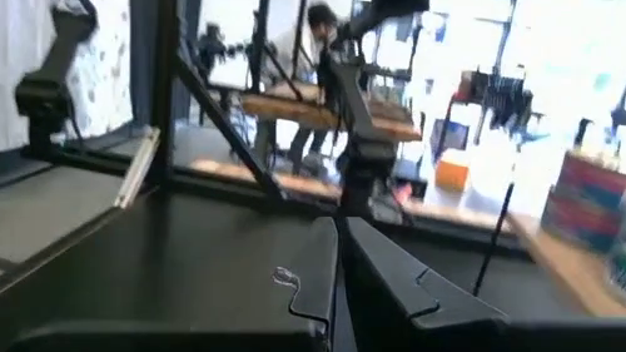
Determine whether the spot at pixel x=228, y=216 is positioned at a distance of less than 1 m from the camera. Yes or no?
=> yes
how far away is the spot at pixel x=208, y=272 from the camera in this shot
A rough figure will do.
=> 56 cm
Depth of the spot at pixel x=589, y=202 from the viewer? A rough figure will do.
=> 37 cm
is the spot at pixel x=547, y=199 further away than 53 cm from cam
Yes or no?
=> no
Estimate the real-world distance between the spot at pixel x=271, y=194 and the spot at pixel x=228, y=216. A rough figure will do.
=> 9 cm
